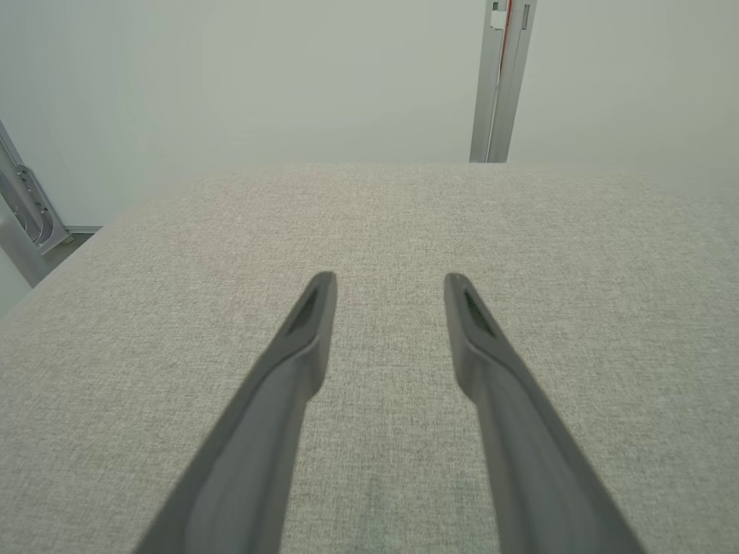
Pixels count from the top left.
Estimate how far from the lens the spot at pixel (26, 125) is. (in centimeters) about 75.8 centimetres
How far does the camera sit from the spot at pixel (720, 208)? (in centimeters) about 30.4 centimetres
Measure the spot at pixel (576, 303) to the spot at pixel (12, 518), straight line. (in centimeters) about 30.1 centimetres
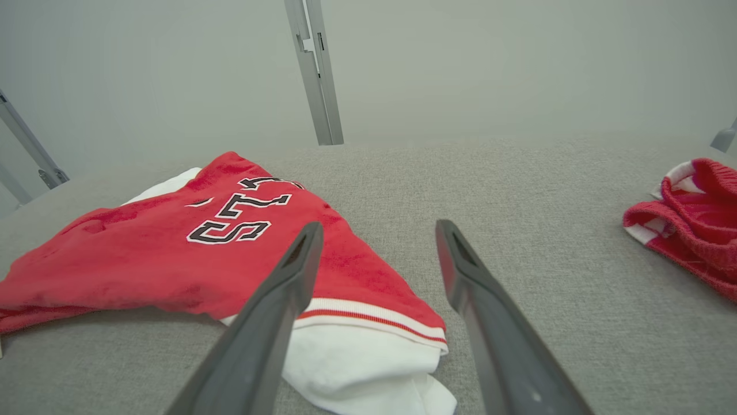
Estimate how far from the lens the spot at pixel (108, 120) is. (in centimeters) about 81.5 centimetres
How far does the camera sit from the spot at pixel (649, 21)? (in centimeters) about 53.6 centimetres
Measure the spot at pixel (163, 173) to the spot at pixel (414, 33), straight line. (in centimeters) about 55.0 centimetres
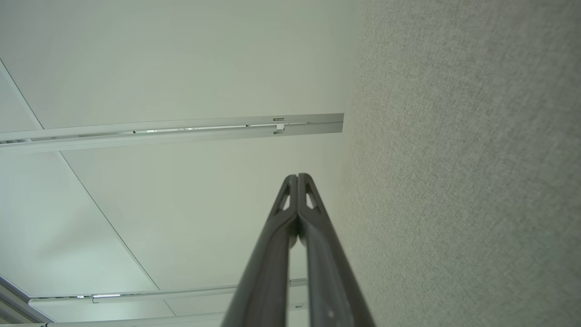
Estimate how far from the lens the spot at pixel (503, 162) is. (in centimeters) about 12.8 centimetres
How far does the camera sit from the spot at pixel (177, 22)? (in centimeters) about 50.4 centimetres
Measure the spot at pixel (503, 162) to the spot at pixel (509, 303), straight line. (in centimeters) about 8.6 centimetres
